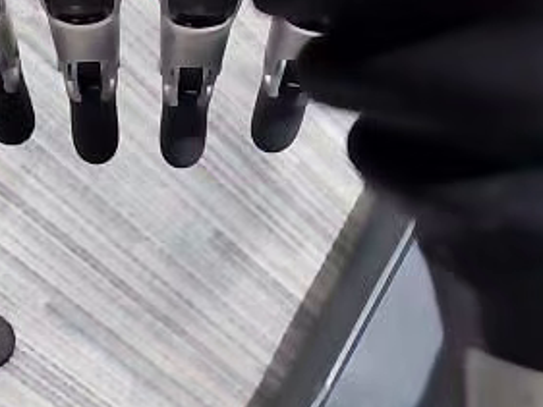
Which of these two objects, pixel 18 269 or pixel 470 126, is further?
pixel 18 269

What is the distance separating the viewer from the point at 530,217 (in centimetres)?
6.6

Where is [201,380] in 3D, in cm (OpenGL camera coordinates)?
(-7.4, -19.6, -62.9)

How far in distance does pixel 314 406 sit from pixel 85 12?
0.489 m

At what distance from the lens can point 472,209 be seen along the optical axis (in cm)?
6.9

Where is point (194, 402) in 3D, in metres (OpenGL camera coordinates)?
(-0.082, -0.217, -0.618)

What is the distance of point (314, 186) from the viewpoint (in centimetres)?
79.6

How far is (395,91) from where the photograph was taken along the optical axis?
0.067 m

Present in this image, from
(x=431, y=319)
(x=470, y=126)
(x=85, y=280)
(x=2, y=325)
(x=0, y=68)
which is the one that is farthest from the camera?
(x=431, y=319)

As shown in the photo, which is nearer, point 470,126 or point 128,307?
point 470,126

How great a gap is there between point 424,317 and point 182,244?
27.2 cm

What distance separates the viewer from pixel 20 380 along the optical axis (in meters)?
0.517

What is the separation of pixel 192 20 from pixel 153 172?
1.753 feet

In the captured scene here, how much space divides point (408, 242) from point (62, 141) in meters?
0.385

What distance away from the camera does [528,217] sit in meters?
0.066

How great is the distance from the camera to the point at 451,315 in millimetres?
82

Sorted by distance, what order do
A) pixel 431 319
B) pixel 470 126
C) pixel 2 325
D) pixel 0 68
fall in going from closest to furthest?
pixel 470 126 → pixel 0 68 → pixel 2 325 → pixel 431 319

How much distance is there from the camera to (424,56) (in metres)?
0.063

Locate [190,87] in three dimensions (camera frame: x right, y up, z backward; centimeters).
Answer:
(-2.3, 3.2, -16.9)

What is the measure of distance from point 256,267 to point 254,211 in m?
0.069

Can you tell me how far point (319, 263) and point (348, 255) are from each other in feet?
0.164

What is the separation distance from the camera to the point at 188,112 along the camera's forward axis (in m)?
0.179
